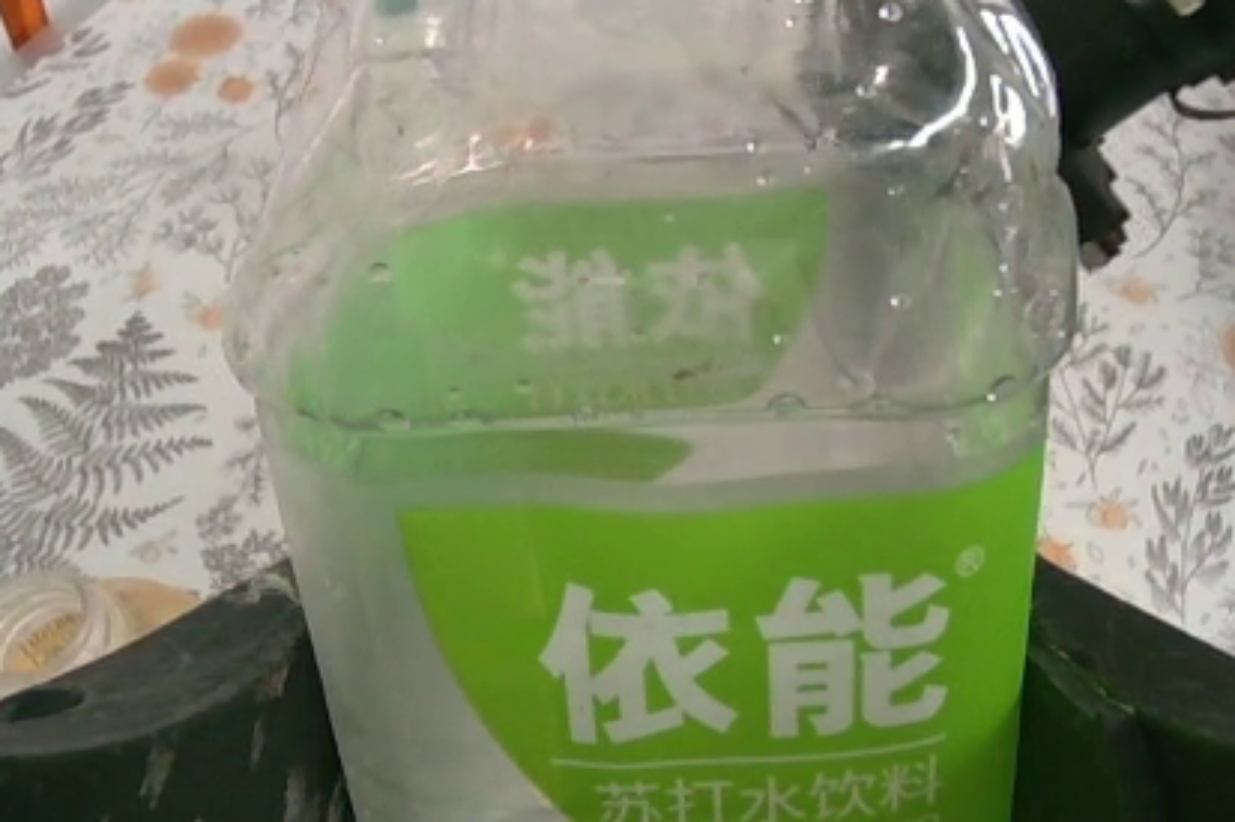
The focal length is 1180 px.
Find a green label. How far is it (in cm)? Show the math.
Position in the image: (761, 697)
Edges: (500, 741), (1019, 698)
Size in the image = sqrt((1019 - 500)^2 + (741 - 698)^2) = 521 px
Actual size: about 3.5 cm
Distance from the camera = focal length * actual size / size in the image = 1180 * 3.5 / 521 = 7.9 cm
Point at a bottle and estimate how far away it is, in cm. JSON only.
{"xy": [656, 300], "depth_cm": 6.6}
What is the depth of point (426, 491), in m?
0.070
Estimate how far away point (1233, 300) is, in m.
0.599
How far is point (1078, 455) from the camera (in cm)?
53.4
